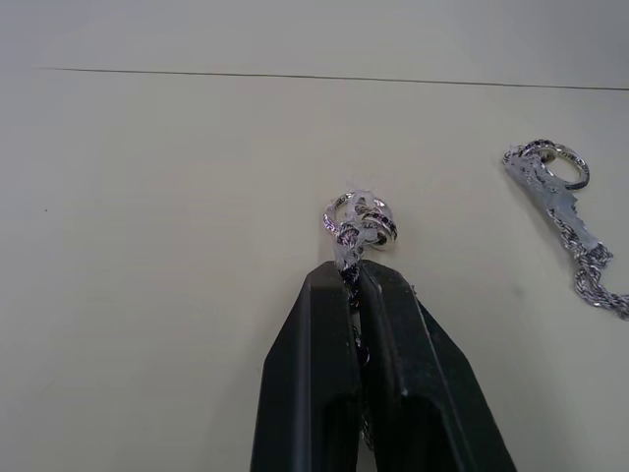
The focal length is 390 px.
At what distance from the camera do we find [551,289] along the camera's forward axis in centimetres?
10.6

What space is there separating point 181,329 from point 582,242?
114mm

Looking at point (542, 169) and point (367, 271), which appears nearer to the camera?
point (367, 271)

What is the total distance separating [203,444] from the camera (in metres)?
0.082

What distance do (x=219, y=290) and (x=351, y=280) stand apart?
1.39 inches

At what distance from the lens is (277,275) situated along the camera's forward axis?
105 mm

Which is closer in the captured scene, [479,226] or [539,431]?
[539,431]

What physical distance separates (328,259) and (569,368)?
0.215ft

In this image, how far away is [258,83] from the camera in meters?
0.156

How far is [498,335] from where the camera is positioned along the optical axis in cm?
9.8

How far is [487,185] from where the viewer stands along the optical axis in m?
0.127

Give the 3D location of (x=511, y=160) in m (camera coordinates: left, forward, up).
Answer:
(-0.068, 0.132, 0.026)

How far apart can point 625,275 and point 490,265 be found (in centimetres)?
3.8

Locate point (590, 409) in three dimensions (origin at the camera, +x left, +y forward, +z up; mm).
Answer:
(-64, 88, -40)

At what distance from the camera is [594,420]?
0.284 ft

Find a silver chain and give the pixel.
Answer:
(360, 219)

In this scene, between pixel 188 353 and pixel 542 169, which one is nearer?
pixel 188 353

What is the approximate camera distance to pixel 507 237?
115 mm
